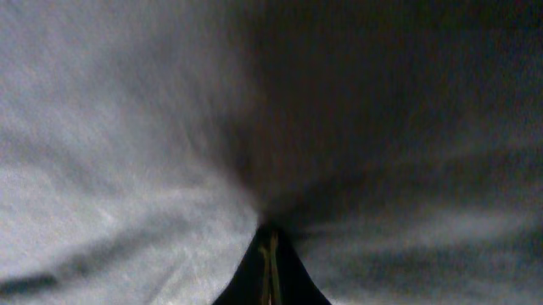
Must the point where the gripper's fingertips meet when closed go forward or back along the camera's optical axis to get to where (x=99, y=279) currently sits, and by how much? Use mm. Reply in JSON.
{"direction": "forward", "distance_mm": 40}

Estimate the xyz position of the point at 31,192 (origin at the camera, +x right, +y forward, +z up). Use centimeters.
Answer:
(-10.3, 11.8, -1.8)

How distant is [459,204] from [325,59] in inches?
2.10

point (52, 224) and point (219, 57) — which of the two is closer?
point (219, 57)

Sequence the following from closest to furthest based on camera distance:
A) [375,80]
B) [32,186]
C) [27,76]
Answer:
[375,80] < [27,76] < [32,186]

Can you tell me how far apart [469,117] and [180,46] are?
7.5 centimetres

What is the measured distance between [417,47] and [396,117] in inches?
0.65

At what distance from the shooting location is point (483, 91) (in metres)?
0.061

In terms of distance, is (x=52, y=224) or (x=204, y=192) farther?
(x=52, y=224)

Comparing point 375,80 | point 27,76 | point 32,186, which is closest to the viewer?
point 375,80

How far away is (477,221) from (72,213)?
148 millimetres

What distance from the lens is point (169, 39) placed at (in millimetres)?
75

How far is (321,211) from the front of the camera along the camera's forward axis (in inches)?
3.38

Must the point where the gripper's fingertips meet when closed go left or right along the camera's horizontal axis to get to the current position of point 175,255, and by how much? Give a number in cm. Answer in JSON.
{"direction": "left", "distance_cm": 3.8}

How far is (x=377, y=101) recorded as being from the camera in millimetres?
68

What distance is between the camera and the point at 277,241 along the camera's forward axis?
0.267 ft

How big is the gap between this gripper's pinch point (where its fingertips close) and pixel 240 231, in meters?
0.012

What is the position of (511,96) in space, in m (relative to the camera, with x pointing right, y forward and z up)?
(0.054, 0.060, 0.012)

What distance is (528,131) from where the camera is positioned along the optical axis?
0.205 feet

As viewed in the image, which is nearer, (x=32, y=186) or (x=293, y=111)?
(x=293, y=111)

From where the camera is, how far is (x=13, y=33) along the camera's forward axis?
85 millimetres

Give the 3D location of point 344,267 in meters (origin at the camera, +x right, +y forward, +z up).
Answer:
(0.026, 0.093, -0.039)

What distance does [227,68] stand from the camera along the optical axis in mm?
73

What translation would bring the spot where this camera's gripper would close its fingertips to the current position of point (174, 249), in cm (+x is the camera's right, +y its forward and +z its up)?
(-3.8, 1.6, -0.5)

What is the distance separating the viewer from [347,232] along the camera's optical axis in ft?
0.285

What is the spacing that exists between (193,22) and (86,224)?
100 mm

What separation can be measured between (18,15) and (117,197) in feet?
0.216
